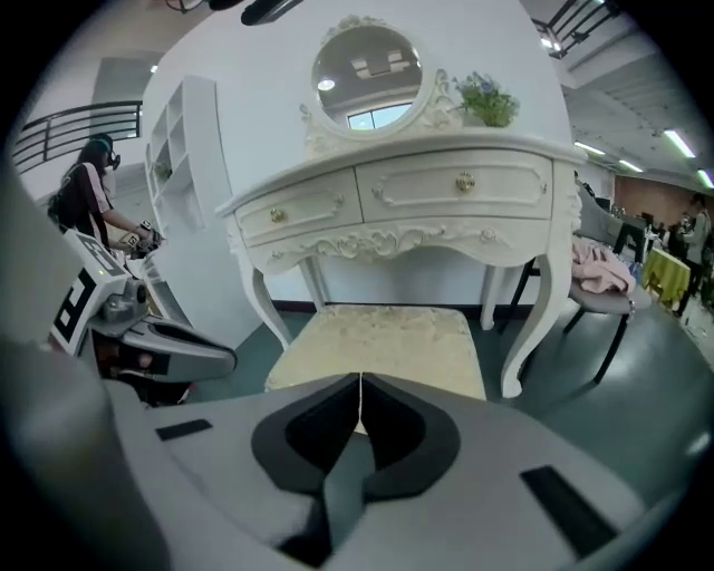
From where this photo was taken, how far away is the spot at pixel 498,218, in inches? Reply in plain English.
From the viewpoint of this photo, the spot at pixel 498,218 is 9.4 inches away.
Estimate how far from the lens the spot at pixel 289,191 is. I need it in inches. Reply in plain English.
The distance from the camera to the spot at pixel 289,191 is 13.7 inches.
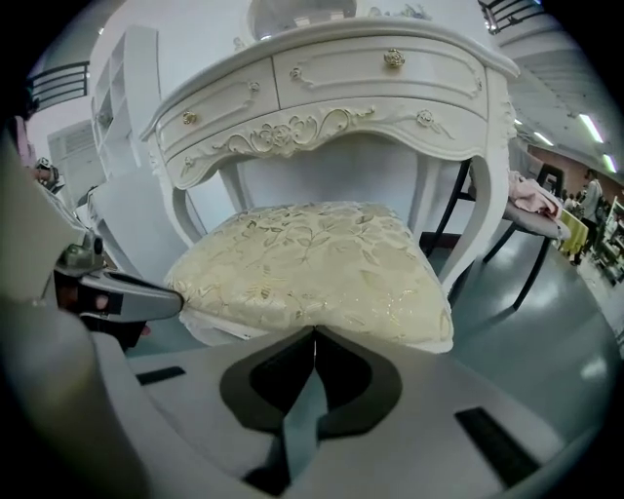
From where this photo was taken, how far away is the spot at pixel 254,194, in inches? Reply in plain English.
From the viewpoint of this photo, the spot at pixel 254,194 is 30.8 inches away.
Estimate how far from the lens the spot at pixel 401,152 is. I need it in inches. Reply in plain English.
The distance from the camera to the spot at pixel 401,152 is 19.8 inches.
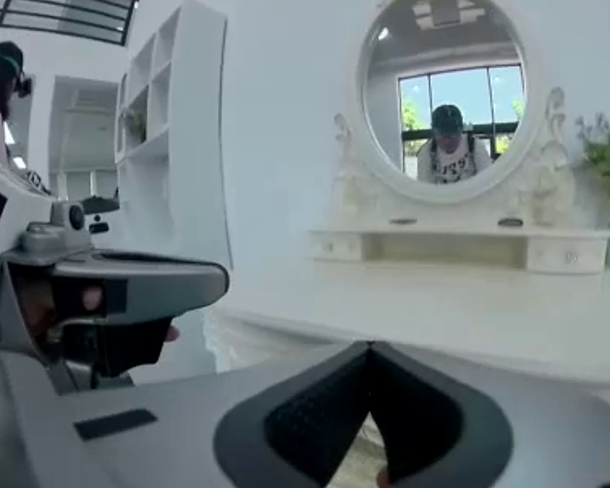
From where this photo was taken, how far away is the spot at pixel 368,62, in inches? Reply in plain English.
From the viewpoint of this photo, the spot at pixel 368,62 is 24.3 inches away.
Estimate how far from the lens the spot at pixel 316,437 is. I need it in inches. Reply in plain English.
The distance from the camera to the spot at pixel 316,437 is 3.1 inches.
